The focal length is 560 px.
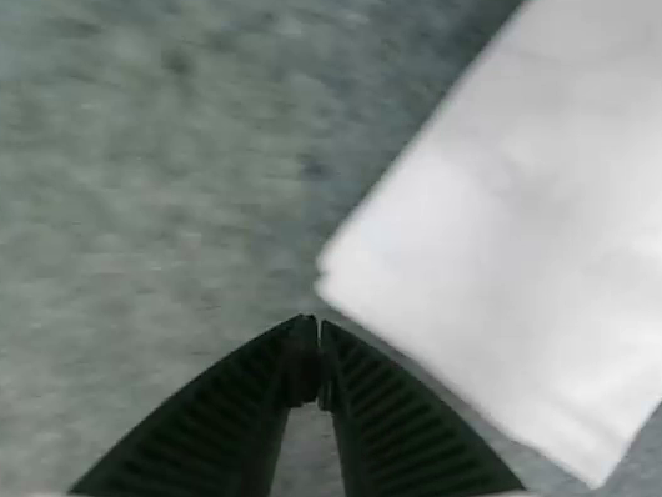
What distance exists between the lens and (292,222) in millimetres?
212

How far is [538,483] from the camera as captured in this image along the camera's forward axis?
25.5cm

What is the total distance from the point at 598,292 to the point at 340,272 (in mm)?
90

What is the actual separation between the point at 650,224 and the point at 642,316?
34mm

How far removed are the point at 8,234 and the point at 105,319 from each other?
0.05 m

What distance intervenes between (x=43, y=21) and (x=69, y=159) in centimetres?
4.6

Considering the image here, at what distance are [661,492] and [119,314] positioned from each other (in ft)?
0.83

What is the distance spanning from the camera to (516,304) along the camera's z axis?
195 mm

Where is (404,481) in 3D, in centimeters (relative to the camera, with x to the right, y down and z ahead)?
(1.1, 3.5, 8.5)

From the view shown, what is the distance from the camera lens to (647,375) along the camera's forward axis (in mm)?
202

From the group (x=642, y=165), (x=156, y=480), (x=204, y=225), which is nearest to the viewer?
(x=156, y=480)

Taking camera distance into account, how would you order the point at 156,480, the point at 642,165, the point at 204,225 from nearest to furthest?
the point at 156,480 < the point at 642,165 < the point at 204,225

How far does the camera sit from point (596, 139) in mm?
178

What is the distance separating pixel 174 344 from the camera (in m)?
0.23

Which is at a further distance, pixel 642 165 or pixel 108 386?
pixel 108 386

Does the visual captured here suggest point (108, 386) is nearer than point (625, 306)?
No

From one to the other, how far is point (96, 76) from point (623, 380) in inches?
8.45

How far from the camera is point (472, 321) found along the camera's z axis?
19.7cm

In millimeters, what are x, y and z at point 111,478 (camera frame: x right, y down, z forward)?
(-31, 33, 83)

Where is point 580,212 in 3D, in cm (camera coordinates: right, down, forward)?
(8.3, -1.2, 18.5)

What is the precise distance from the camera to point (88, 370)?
0.24 meters

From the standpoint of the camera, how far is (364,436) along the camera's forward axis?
9.6 centimetres

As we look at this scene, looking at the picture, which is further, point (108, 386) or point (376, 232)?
point (108, 386)
